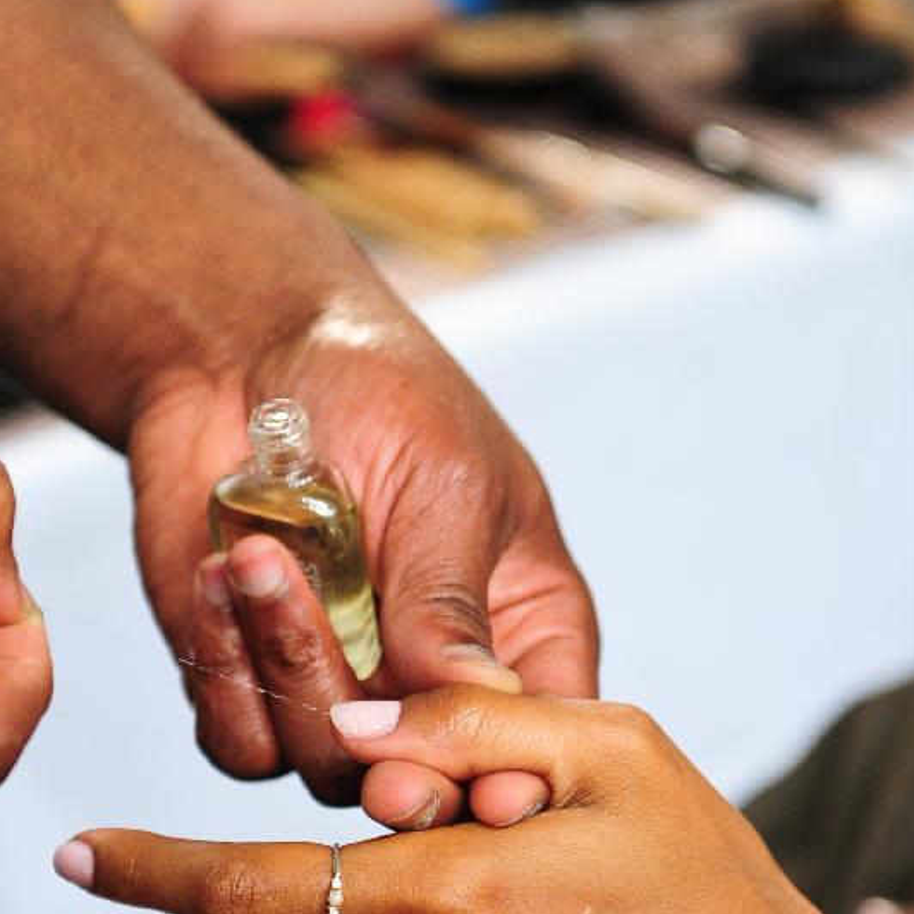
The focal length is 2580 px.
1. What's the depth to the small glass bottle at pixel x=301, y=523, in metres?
0.608m
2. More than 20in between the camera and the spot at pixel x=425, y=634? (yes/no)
Yes
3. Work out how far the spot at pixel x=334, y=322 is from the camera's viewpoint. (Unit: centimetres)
68.2cm
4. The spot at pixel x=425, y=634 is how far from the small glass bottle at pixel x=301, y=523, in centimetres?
3.9cm
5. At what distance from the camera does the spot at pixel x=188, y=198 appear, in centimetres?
69.8cm
